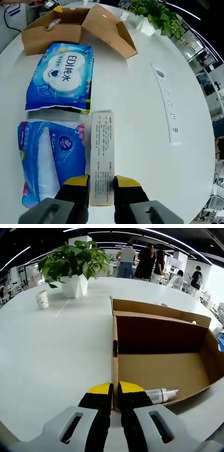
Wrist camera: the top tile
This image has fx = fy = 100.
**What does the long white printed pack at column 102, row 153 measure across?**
2.6 cm

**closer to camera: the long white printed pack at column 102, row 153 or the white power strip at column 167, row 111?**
the long white printed pack

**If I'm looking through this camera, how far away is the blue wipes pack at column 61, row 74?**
15.7 cm

